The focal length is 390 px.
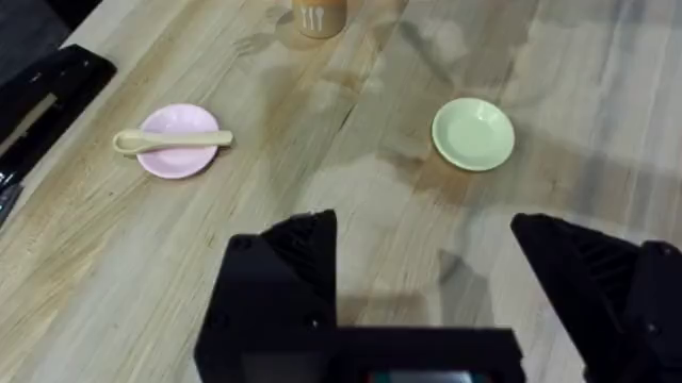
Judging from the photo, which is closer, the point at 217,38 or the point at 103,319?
the point at 103,319

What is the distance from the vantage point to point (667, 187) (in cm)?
37.3

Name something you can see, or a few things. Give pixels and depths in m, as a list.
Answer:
- small pink plate [183, 163]: 0.367 m
- tan wooden container [319, 15]: 0.397 m
- wooden spoon [171, 138]: 0.366 m
- black stapler [48, 90]: 0.359 m
- pale yellow plate [473, 133]: 0.384 m

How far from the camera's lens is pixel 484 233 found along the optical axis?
35.3cm

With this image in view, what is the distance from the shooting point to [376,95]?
403mm

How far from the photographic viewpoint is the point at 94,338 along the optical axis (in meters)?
0.316

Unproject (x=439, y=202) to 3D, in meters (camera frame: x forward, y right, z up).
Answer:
(0.363, 0.095, -0.007)

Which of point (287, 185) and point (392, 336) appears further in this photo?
point (287, 185)

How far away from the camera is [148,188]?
36.3 cm

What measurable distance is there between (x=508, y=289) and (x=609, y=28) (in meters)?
0.333

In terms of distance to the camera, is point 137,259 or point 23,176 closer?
point 137,259

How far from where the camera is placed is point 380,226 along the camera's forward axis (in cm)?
35.4

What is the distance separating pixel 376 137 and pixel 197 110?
0.178m

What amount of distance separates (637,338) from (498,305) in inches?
9.46

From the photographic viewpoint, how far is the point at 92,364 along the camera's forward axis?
0.310 metres

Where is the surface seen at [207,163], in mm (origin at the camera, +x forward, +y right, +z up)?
(363, -122, 30)

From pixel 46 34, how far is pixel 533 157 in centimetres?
159.1

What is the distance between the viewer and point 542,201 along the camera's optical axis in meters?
0.365
